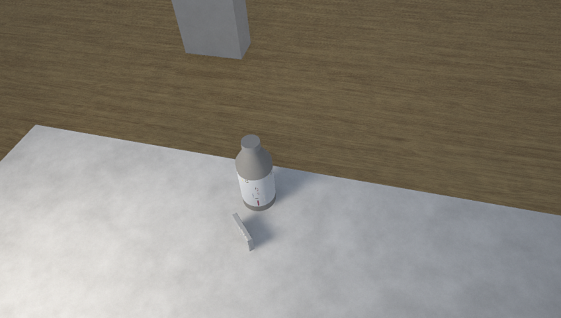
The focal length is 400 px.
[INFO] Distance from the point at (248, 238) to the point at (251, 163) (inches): 4.6
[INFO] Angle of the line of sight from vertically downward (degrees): 42
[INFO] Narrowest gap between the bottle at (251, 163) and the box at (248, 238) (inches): 1.3
